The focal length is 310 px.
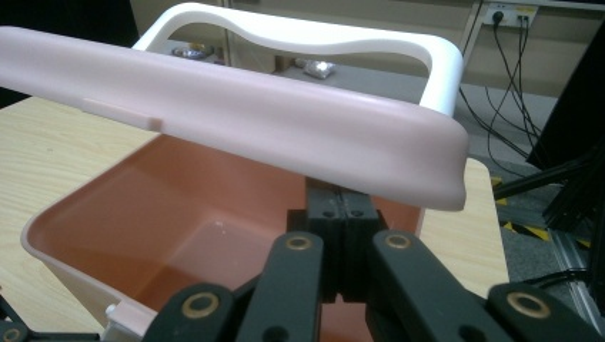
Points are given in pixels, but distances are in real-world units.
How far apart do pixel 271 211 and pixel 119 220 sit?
5.29 inches

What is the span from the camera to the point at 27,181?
1.305 ft

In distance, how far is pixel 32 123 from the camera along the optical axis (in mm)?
504

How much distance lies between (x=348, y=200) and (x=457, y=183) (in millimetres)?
28

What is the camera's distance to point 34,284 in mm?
288

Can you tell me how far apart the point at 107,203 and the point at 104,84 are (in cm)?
14.4

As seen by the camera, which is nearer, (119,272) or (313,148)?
(313,148)

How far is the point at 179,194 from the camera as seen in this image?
0.30 metres

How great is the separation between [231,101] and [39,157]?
1.621ft

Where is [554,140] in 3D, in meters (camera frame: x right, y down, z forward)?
(0.965, -0.118, 1.176)

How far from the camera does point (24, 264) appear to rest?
11.98 inches

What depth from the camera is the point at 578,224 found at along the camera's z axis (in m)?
1.15

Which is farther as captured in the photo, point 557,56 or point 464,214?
point 557,56

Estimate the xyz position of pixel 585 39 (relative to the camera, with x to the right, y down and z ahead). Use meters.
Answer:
(1.100, -0.513, 1.197)

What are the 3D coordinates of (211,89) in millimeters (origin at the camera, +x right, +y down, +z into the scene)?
(-27, -24, 92)

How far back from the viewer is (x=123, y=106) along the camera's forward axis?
111 millimetres

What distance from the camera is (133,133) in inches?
19.43

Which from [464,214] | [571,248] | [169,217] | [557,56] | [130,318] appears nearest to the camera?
[130,318]

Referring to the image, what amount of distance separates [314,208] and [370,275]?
21mm

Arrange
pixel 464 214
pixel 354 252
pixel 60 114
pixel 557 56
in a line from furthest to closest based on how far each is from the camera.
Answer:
1. pixel 557 56
2. pixel 60 114
3. pixel 464 214
4. pixel 354 252

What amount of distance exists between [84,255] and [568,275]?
132.6cm

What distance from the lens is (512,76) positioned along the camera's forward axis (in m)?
1.35

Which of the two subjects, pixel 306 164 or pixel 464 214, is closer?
pixel 306 164
